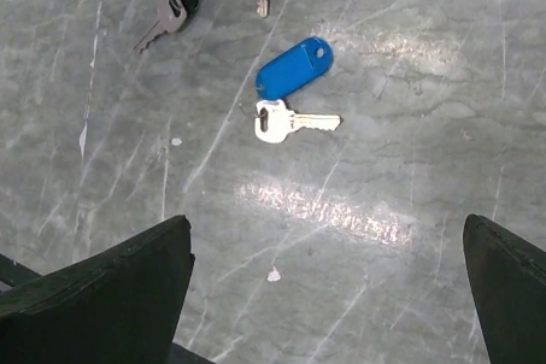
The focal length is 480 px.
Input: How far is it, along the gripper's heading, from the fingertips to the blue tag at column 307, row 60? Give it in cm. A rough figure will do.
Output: Close to 13 cm.
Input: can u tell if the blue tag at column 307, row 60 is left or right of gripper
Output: Looks like left.
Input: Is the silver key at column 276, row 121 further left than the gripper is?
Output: yes
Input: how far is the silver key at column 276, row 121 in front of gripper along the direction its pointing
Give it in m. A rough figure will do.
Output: Approx. 0.11 m.
